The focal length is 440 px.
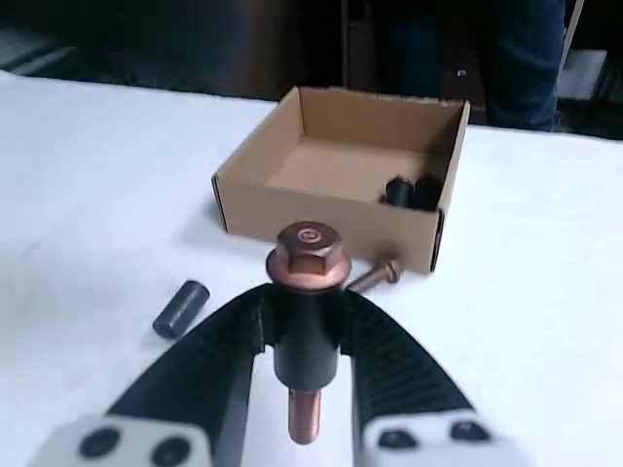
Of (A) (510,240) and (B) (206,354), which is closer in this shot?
(B) (206,354)

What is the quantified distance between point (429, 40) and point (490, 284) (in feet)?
2.641

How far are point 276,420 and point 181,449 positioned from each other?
0.483ft

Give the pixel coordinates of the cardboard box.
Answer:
(293, 218)

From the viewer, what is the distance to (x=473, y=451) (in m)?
0.071

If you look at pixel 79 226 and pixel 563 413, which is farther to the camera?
pixel 79 226

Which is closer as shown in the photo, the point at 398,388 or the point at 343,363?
the point at 398,388

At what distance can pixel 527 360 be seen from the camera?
0.750 ft

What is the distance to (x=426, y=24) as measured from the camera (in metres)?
0.905

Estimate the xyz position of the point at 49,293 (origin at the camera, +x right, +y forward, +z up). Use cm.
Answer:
(-17.3, 27.9, -3.8)

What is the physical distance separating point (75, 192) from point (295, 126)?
195mm

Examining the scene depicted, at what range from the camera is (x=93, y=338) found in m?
0.250

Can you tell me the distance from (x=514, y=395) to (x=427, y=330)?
5.3cm

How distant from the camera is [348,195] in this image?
346 millimetres

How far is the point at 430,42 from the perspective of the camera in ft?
3.068

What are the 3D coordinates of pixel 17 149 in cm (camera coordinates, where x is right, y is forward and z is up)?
(-29.9, 43.2, 8.3)

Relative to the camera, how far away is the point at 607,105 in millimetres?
2074

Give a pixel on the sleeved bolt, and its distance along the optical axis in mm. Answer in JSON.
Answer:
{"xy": [310, 255], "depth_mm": 109}

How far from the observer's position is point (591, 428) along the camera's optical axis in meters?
0.200
